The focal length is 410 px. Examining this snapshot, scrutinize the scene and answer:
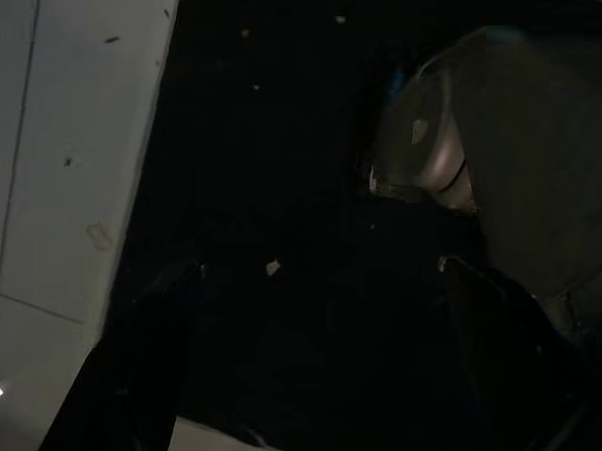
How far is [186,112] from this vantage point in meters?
0.520

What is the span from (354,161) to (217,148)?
0.173 m

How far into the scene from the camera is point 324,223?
1.738ft

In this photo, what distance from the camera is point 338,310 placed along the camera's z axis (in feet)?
1.817

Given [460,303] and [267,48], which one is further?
[267,48]

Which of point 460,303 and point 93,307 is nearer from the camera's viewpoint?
point 460,303

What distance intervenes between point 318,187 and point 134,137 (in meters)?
0.250

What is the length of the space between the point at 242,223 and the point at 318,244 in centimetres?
10.2

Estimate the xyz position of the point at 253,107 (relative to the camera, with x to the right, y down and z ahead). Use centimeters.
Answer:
(-6.0, -14.8, 51.4)

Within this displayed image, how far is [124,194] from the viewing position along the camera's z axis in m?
0.548

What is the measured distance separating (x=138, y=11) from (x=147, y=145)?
16.7 centimetres

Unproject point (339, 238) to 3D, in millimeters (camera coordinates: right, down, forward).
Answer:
(50, 17, 532)

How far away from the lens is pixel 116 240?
21.81 inches

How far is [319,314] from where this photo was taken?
1.823 ft

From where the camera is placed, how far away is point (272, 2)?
0.487 m

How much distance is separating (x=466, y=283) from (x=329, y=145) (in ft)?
1.411

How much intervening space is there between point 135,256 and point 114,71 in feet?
0.813

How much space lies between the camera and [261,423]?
1.965 ft

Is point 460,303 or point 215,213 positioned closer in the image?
point 460,303

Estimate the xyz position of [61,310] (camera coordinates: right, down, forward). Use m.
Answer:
(-0.342, 0.121, 0.582)

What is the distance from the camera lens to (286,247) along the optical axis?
0.539 meters
